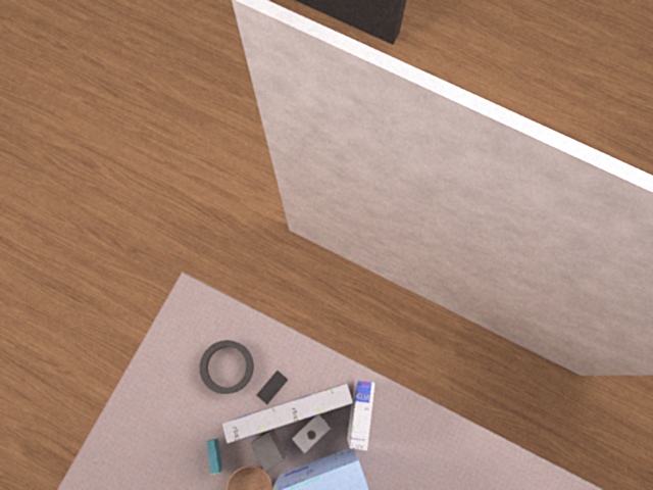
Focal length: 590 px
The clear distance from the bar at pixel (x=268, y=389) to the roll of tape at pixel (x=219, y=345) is 2.6 cm.
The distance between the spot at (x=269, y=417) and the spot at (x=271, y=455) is 9.6 cm.
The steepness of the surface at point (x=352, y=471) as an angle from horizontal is 0°.
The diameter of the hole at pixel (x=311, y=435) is 1.7 cm.
